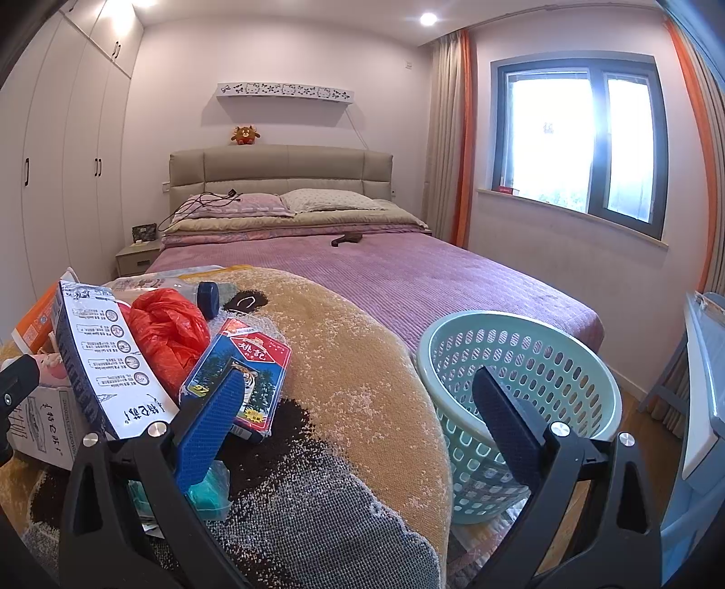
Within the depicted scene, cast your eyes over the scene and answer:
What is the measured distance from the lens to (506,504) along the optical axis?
239 mm

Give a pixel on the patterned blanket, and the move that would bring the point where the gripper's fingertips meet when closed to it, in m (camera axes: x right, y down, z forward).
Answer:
(345,363), offset (-0.016, 0.021, 0.102)

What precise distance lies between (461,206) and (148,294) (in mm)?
2388

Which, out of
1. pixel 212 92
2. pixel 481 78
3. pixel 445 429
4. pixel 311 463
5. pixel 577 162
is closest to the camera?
pixel 311 463

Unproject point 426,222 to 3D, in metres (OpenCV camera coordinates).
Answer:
(0.621, -0.706, 2.631)

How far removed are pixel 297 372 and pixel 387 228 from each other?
1.687 m

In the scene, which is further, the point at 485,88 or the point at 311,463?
the point at 485,88

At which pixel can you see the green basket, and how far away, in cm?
(535,363), 35.9 cm

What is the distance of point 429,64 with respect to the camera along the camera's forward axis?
2.153 meters

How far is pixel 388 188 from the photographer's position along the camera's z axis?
2358 mm

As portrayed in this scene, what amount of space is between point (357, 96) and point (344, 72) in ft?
0.905

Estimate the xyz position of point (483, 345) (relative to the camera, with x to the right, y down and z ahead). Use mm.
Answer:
(180, 75, 385)

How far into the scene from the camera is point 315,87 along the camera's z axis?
5.959 ft

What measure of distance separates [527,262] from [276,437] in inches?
81.06

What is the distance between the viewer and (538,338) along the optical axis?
13.89 inches

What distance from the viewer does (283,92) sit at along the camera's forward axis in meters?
1.735

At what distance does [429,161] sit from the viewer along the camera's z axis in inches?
96.70

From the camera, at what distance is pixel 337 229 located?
165.2cm

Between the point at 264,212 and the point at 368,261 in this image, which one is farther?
the point at 264,212
